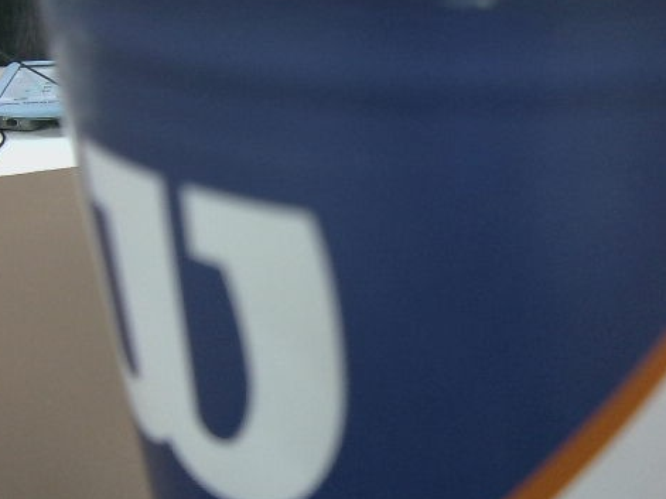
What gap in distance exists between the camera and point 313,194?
14.7cm

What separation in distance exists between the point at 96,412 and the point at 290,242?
0.682 ft

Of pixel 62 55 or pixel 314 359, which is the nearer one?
pixel 314 359

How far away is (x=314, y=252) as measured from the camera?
0.146 metres

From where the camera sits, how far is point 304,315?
147 millimetres

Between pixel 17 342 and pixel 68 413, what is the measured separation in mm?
66

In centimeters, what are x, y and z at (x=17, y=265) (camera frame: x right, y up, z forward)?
(-19.7, -1.0, 41.4)

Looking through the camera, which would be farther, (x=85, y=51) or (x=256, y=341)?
(x=85, y=51)

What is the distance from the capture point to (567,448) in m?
0.165

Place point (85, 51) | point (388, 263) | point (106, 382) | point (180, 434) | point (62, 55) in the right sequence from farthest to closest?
1. point (106, 382)
2. point (62, 55)
3. point (85, 51)
4. point (180, 434)
5. point (388, 263)

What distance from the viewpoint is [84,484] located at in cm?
27.7

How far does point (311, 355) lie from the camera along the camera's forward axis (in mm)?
148

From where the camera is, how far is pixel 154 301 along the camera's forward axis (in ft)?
0.651

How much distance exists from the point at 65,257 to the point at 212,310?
0.970ft

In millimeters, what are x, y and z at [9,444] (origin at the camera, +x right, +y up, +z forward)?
(-143, -86, 294)

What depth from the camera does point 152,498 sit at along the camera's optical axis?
0.879ft

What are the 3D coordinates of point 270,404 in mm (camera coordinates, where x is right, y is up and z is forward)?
(-14, -36, 154)

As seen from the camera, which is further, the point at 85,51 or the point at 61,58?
the point at 61,58

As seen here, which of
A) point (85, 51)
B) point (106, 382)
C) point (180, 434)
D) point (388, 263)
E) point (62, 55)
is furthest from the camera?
point (106, 382)

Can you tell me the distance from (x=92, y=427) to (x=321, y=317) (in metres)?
0.200

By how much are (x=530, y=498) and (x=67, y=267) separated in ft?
1.095

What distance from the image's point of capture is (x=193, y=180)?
6.56 inches
